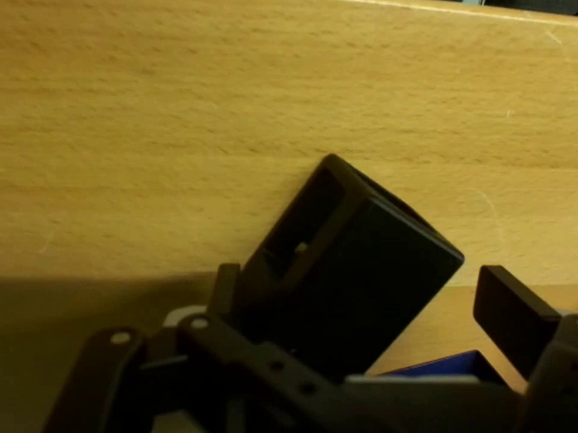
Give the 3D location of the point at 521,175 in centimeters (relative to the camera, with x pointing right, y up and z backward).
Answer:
(9.8, 1.7, -18.9)

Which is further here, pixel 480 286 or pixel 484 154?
pixel 484 154

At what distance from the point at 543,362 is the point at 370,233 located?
60mm

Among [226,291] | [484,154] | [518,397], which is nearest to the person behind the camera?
[518,397]

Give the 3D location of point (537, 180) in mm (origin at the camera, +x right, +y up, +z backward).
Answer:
(106, 15, -192)

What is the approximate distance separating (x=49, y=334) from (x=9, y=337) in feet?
0.05

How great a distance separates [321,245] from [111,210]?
0.08 metres

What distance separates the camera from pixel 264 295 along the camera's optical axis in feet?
0.50

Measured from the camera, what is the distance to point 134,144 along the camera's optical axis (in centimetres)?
15.2

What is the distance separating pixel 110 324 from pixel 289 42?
0.13 metres

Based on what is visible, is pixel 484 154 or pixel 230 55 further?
pixel 484 154

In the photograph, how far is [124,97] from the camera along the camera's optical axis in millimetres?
145

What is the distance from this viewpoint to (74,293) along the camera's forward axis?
17.1 centimetres

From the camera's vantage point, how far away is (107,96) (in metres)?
0.14

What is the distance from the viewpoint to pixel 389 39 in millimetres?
155

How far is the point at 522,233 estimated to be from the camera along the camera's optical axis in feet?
0.67

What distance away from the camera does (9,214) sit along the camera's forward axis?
6.05 inches

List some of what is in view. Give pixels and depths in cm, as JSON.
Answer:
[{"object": "black block", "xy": [371, 253], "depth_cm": 14.3}]
